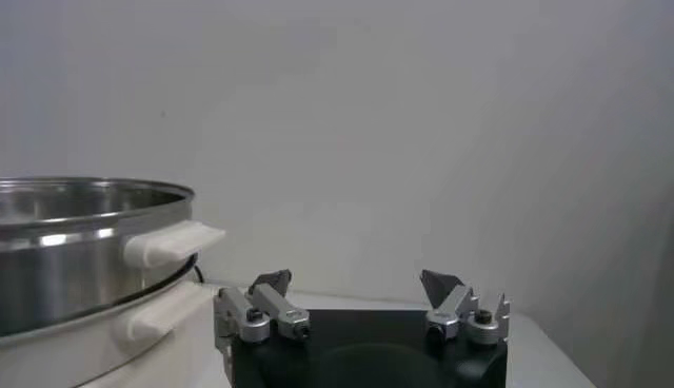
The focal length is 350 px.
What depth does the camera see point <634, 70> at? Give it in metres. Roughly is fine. 0.56 m
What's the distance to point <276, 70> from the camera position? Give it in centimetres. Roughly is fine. 62 cm
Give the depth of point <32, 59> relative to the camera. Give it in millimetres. 656 mm
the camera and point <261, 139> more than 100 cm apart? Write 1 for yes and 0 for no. 0
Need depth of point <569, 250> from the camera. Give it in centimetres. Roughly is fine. 60 cm
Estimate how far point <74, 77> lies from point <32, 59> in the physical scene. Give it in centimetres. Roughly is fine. 9 cm
